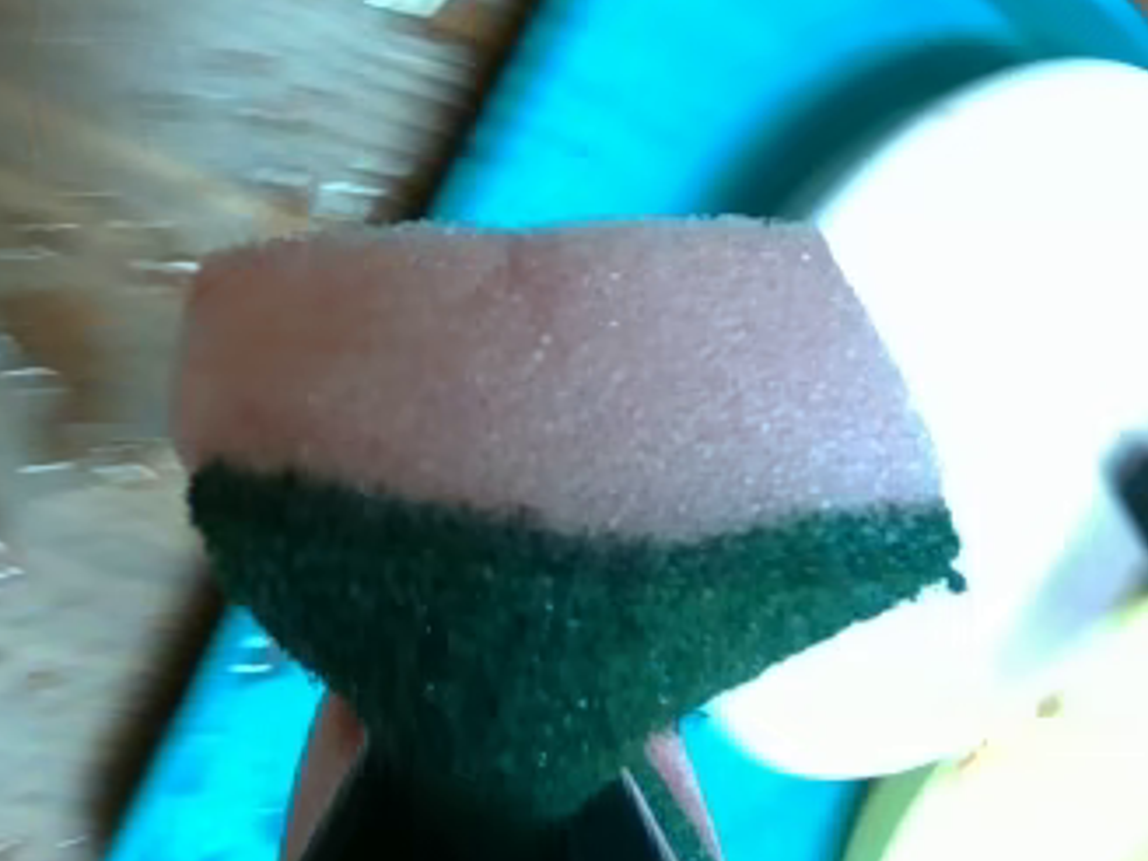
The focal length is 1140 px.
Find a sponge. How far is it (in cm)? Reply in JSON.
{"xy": [565, 484], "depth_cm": 7.1}
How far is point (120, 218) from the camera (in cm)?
19.6
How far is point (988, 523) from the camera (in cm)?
32.3
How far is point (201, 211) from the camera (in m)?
0.20
